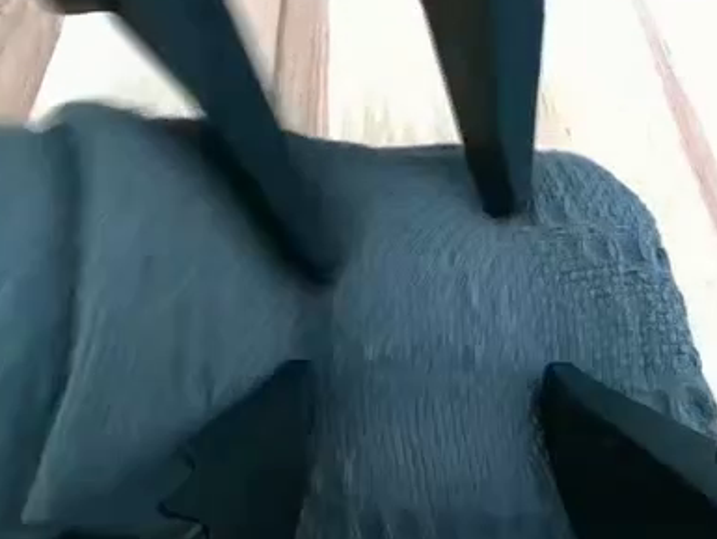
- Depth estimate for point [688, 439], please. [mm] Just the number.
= 74
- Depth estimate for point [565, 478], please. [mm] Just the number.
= 93
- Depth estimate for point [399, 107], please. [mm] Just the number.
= 184
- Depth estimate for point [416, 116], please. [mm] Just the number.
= 182
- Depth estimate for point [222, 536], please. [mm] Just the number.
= 60
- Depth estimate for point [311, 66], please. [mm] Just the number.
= 189
